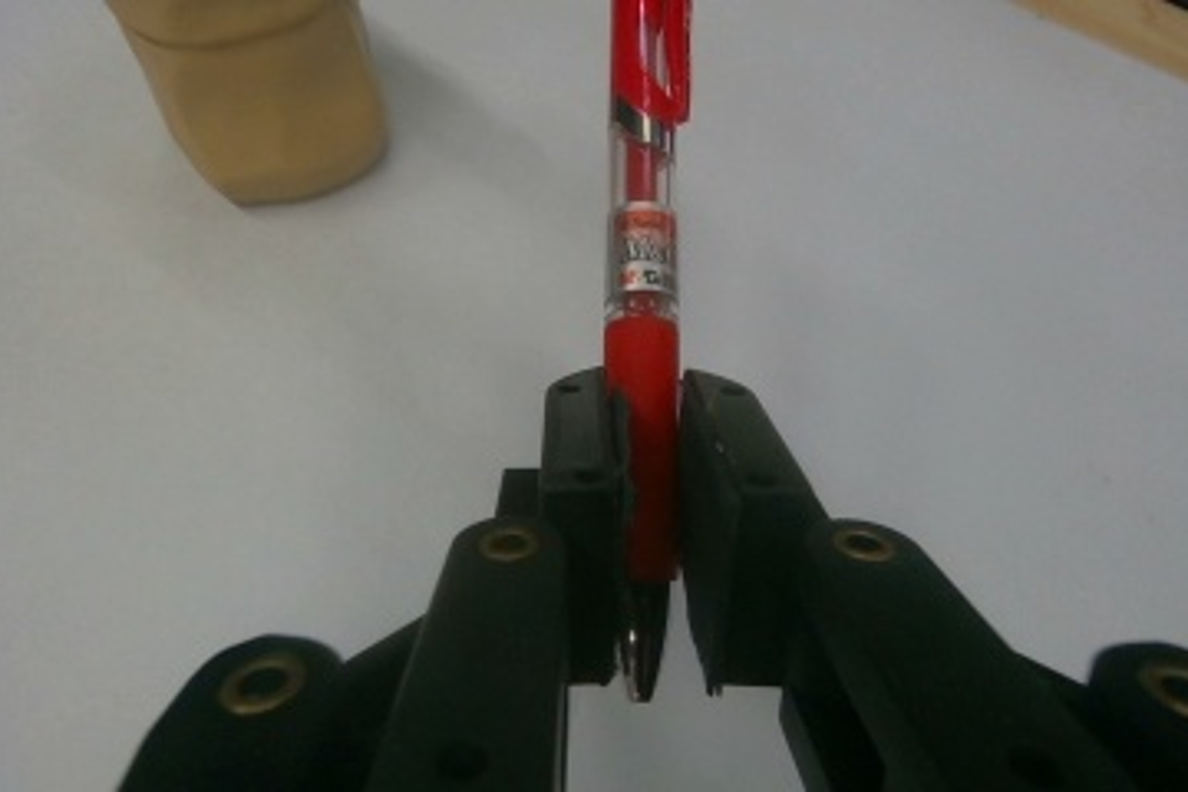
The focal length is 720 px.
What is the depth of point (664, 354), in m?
0.105
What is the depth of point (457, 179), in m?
0.254
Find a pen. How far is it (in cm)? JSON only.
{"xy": [648, 70], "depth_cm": 11.9}
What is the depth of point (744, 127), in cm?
27.7
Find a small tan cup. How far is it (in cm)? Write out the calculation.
Location: (255, 64)
Endpoints: (156, 102), (381, 102)
Size in pixels = 381 - 156 = 225 px
Actual size: about 6.6 cm
Depth = focal length * actual size / size in pixels = 720 * 6.6 / 225 = 21.1 cm
